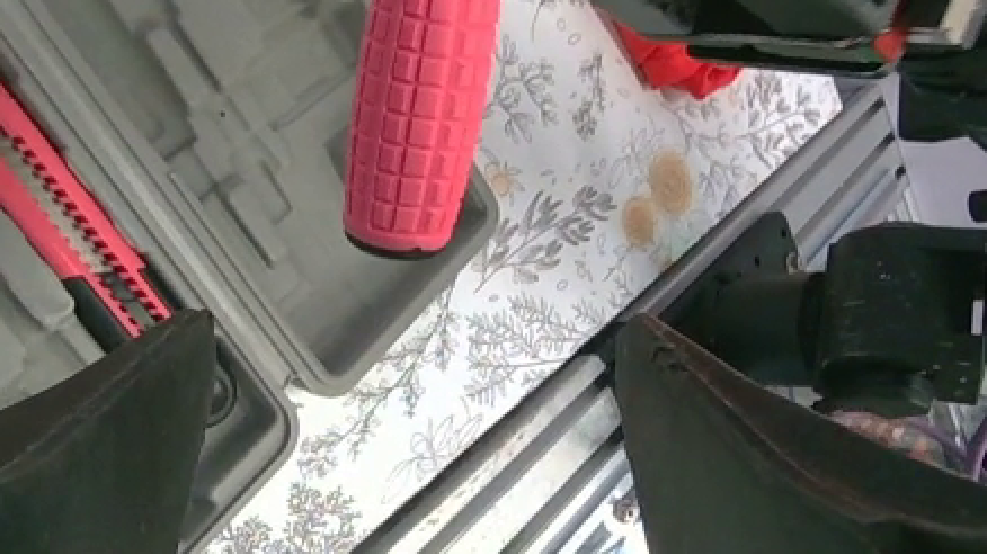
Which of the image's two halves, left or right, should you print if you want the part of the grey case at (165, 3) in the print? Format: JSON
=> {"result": "left"}
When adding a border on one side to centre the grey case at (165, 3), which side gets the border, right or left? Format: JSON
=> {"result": "left"}
